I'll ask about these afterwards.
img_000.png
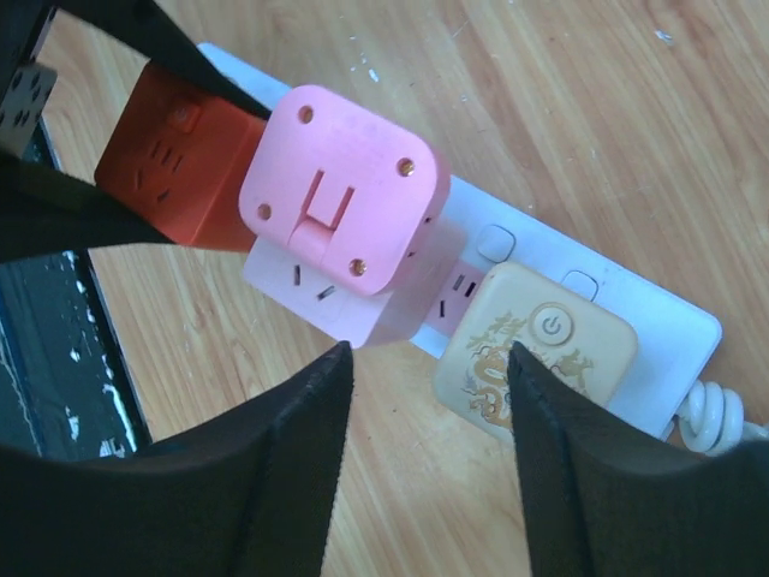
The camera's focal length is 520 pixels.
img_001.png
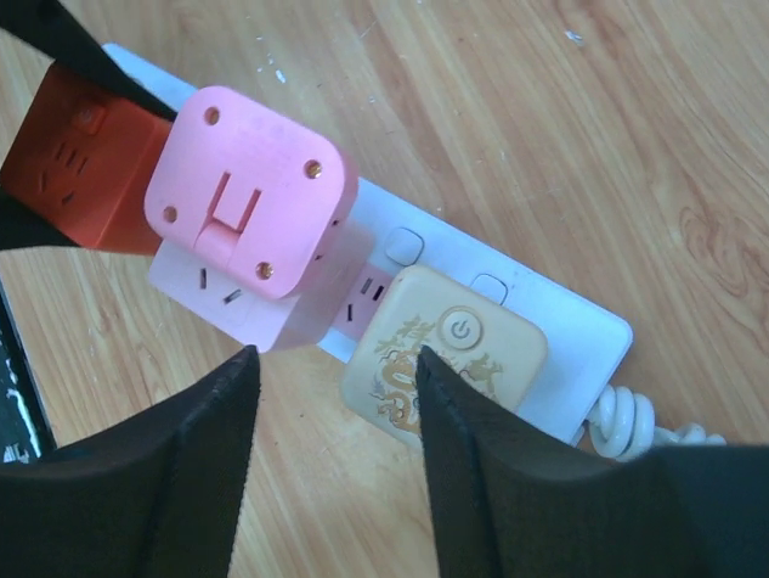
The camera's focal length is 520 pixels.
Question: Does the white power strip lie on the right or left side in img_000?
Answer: Right

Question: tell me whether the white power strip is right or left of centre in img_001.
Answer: Right

